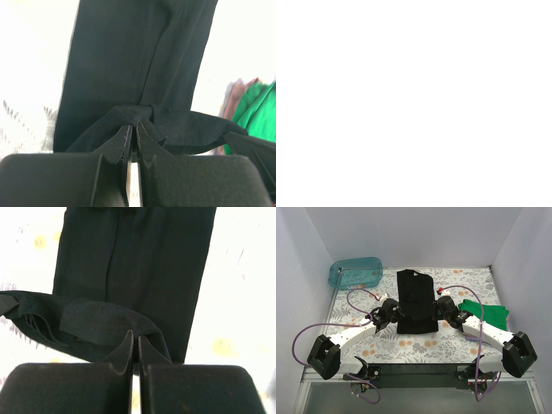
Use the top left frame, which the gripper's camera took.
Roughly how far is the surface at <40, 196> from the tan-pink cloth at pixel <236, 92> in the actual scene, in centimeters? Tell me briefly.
49.9 cm
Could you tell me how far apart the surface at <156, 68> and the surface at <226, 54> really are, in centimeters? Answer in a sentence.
I get 22.8 cm.
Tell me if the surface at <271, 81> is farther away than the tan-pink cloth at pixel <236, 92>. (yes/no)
yes
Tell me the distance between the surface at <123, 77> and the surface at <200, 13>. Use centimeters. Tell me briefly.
roughly 19.4 cm
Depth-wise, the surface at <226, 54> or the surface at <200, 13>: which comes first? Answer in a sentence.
The surface at <200, 13> is the nearer one.
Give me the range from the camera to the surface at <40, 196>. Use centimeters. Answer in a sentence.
It's about 2.9 cm away.
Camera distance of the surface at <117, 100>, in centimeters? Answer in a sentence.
The depth is 24.7 cm.
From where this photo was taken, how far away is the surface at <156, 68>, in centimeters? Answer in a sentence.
I'd estimate 27.4 cm.
